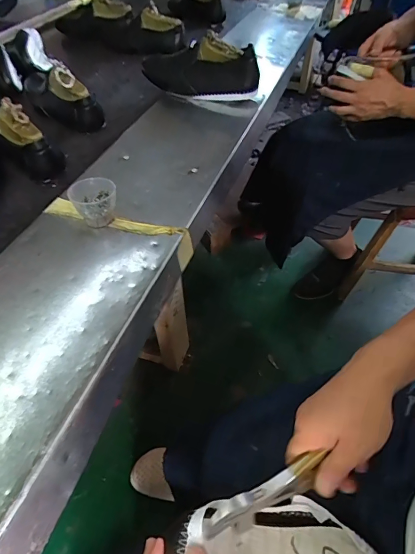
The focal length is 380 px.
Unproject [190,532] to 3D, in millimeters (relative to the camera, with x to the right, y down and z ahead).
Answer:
(-15, 229, 339)

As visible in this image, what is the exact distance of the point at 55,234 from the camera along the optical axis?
536mm

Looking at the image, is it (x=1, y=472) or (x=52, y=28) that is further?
(x=52, y=28)

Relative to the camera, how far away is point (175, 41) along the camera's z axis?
1.053 m

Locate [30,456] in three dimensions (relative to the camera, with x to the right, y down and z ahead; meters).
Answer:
(-0.160, 0.162, 0.342)

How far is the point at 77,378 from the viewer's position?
0.391 meters

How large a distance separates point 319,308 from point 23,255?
102.2 centimetres

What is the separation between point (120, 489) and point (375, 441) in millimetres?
791

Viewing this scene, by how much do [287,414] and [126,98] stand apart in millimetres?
815

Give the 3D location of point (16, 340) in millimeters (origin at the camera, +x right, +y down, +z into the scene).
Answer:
(-214, 71, 423)

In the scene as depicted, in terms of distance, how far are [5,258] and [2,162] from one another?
0.333 meters

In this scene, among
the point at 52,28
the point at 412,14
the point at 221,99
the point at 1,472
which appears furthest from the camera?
the point at 52,28

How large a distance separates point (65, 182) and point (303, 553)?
673 millimetres

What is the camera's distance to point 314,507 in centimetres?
39.2

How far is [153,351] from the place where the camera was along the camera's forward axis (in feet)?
3.560

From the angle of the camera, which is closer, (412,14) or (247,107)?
(247,107)

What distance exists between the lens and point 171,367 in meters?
1.139

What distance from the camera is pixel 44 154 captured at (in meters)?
0.674

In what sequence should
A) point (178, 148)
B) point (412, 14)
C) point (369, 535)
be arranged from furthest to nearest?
1. point (412, 14)
2. point (178, 148)
3. point (369, 535)

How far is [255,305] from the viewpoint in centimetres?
133.2

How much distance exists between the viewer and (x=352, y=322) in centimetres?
127.0

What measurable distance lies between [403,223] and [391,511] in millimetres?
825

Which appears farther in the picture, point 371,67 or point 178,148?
point 371,67
